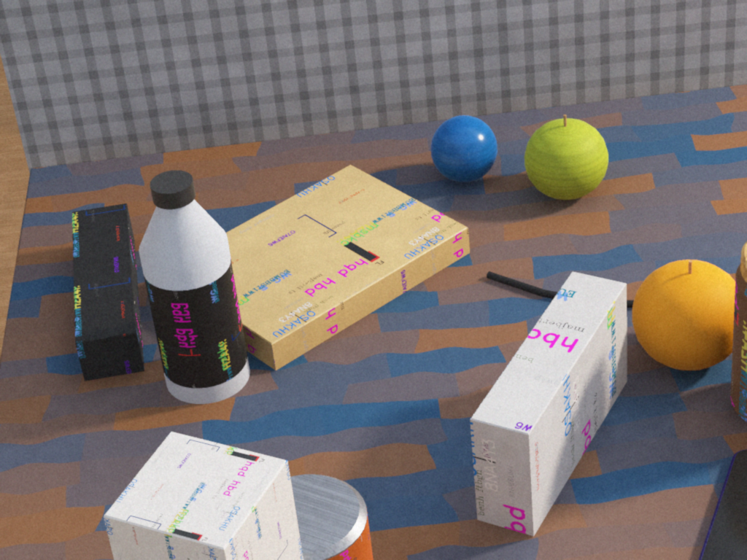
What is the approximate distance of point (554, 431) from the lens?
1.112 metres

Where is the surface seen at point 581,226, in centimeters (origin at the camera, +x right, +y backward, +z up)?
(17.0, -140.2, 4.4)

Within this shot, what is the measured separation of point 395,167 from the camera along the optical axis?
1.500 m

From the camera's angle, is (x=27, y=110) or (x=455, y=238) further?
(x=27, y=110)

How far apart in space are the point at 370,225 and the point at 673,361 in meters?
0.291

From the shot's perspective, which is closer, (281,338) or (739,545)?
(739,545)

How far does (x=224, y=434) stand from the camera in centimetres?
123.1

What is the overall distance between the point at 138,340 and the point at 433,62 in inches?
17.19

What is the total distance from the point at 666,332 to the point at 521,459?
18.0 centimetres

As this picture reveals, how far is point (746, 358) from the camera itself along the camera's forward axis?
1154mm

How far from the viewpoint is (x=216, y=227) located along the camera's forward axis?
1.209 m

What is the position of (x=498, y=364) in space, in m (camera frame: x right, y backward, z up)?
(0.092, -1.268, -0.063)

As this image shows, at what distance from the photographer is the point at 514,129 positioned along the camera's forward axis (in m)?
1.534

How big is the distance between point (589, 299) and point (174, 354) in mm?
301

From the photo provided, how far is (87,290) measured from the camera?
4.350ft

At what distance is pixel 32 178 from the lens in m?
1.540

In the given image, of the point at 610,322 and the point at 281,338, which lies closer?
the point at 610,322
